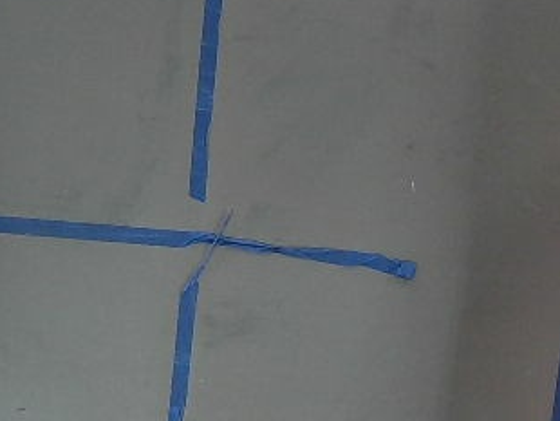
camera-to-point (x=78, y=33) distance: 19 in
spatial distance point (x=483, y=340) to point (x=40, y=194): 11 in
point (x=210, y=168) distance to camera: 19 in
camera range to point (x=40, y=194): 19 in
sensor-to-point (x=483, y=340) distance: 20 in
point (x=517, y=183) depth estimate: 21 in
